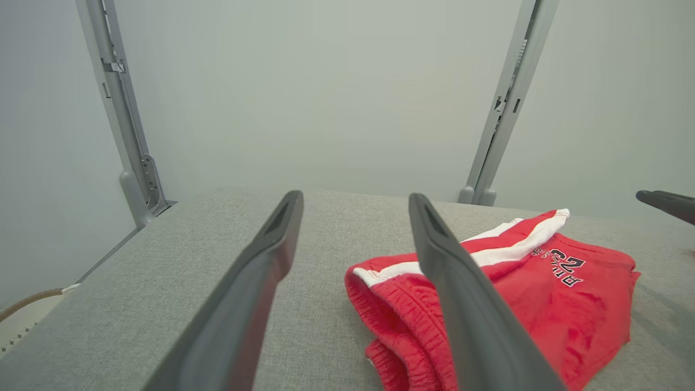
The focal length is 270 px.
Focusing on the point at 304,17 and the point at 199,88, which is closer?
the point at 304,17

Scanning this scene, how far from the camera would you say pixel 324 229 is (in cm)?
33.9

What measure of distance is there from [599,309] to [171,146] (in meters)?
0.966

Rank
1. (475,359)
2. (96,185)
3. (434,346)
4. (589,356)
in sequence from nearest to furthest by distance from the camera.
(475,359), (434,346), (589,356), (96,185)

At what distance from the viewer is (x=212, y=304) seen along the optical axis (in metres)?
0.062

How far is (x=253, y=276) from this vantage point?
0.228 feet

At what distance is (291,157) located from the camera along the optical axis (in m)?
0.783

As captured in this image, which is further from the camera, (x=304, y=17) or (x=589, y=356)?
(x=304, y=17)

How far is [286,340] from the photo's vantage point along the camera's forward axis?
0.212m

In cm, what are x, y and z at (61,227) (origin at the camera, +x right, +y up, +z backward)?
(-58.8, -8.6, -51.7)

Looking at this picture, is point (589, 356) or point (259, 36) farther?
point (259, 36)

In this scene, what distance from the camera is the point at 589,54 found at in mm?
607

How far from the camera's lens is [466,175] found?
0.778 meters

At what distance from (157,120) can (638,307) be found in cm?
103.4

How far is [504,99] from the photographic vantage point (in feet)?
2.226

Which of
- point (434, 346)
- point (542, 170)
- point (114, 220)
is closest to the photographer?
point (434, 346)

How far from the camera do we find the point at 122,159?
0.672 meters

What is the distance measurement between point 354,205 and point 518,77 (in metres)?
0.566

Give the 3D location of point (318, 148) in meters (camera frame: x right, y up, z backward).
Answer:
(-0.082, 0.109, -0.766)

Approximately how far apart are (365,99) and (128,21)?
0.627 meters

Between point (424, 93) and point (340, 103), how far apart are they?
0.218 metres

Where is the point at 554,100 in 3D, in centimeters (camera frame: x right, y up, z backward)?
(52.9, 21.8, -66.2)

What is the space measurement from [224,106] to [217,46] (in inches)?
5.77
